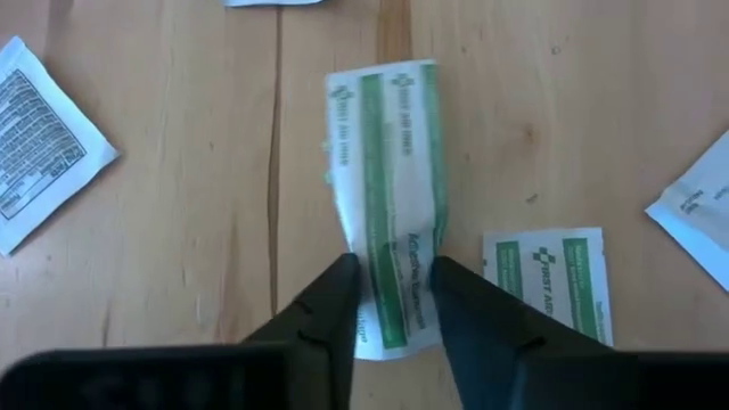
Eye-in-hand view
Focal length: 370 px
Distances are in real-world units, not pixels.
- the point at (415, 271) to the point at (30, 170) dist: 10.4 cm.
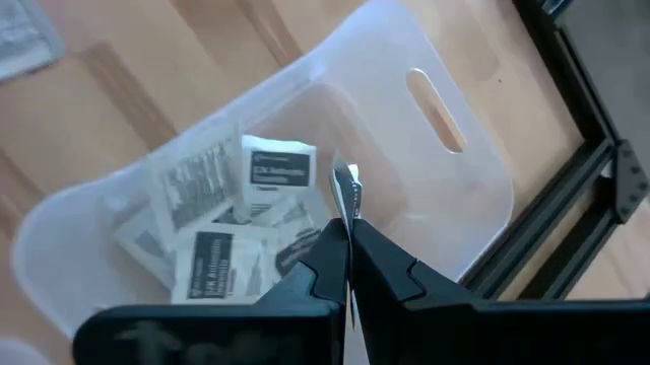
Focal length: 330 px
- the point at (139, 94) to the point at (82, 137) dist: 3.8 cm.
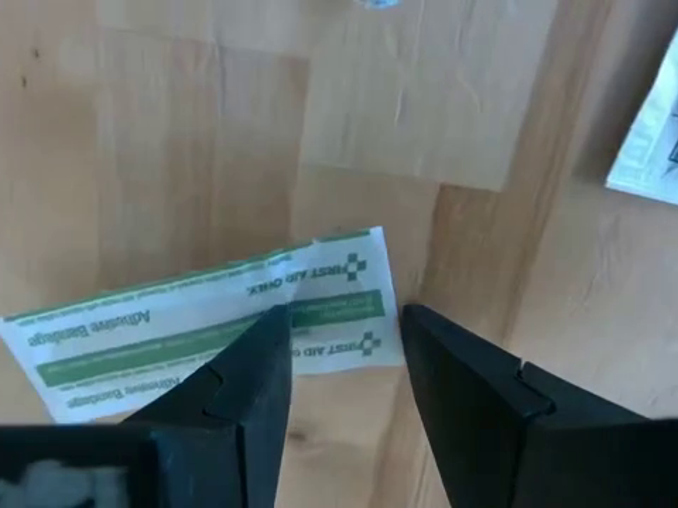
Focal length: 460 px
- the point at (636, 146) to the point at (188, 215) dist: 8.8 cm.
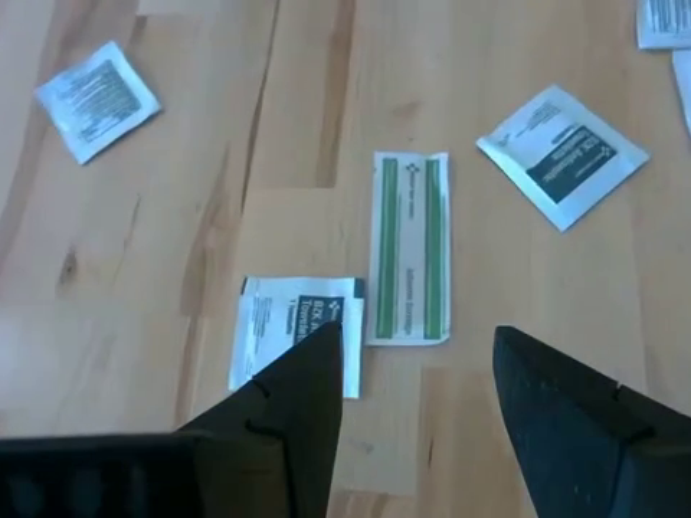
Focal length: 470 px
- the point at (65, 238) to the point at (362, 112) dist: 15.9 cm.
